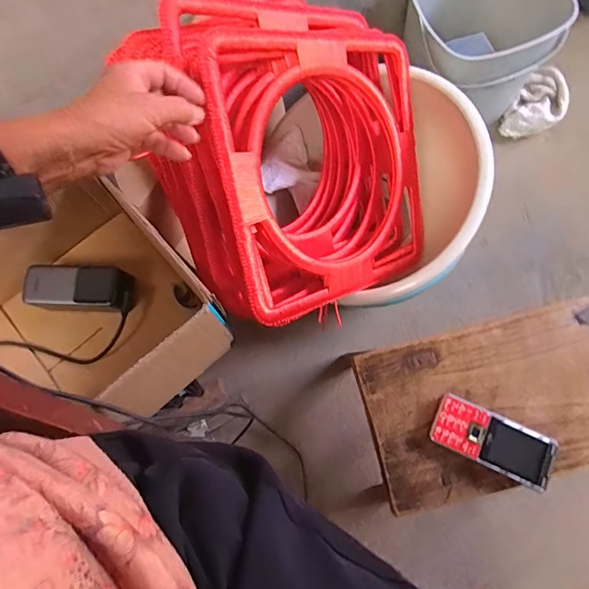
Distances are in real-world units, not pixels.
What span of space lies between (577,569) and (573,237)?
0.59 meters

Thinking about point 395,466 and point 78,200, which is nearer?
point 395,466

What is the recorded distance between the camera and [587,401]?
481mm

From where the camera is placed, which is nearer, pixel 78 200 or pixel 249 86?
pixel 249 86

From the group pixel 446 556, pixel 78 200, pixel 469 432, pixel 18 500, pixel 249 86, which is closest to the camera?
pixel 18 500

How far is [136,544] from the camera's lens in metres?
0.23

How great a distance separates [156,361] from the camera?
1.471ft

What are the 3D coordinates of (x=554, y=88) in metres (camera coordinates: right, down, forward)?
(0.546, -0.433, 0.905)

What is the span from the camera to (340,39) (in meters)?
0.56

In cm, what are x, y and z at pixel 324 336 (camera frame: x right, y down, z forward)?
(5.6, 7.9, 81.5)

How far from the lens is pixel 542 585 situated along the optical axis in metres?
0.70

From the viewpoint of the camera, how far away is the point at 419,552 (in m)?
0.72

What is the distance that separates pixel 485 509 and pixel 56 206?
2.715ft

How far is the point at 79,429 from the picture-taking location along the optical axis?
1.141 ft

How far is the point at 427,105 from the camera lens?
0.74 m

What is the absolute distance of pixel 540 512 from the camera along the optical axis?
728 millimetres

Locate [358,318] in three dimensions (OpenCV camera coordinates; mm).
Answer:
(124, 47, 839)

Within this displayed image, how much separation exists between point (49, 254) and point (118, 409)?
0.978ft

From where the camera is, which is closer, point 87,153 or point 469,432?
point 87,153

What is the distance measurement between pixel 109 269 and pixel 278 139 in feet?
1.18

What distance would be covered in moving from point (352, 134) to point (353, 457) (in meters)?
0.54

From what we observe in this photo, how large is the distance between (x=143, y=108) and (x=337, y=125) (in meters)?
0.39

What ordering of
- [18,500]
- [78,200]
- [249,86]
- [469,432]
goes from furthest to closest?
[78,200], [249,86], [469,432], [18,500]
